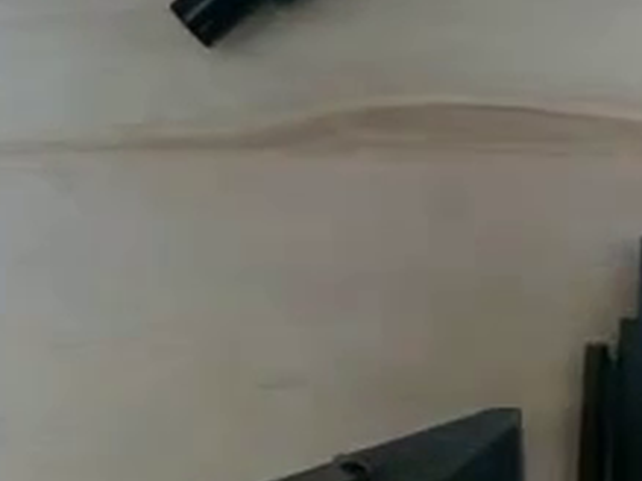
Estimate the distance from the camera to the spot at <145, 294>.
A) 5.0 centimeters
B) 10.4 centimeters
B

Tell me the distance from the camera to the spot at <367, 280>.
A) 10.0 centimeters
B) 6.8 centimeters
A

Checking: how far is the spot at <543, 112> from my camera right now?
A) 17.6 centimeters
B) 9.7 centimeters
B

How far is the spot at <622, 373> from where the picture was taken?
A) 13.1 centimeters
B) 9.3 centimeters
B

